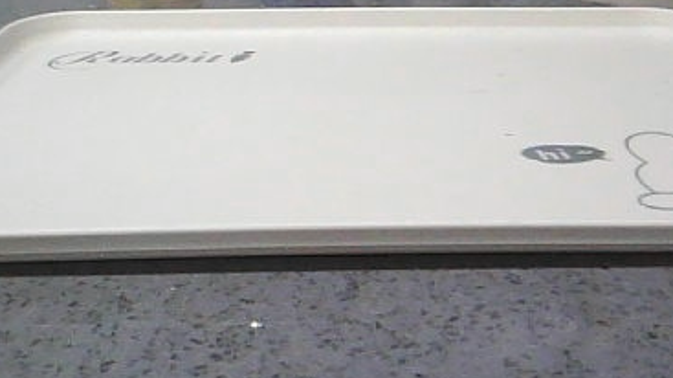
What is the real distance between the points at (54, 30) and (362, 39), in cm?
17.0
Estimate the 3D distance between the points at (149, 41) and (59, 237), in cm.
25.9
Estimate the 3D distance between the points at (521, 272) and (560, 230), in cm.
1.8
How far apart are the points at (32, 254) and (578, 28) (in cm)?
34.1
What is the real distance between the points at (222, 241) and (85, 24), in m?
0.284
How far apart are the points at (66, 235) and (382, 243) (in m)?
0.092
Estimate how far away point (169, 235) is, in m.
0.265
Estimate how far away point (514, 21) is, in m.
0.508
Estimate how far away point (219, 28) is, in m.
0.505
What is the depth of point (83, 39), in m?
0.501
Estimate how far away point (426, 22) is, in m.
0.508
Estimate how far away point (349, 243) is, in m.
0.268
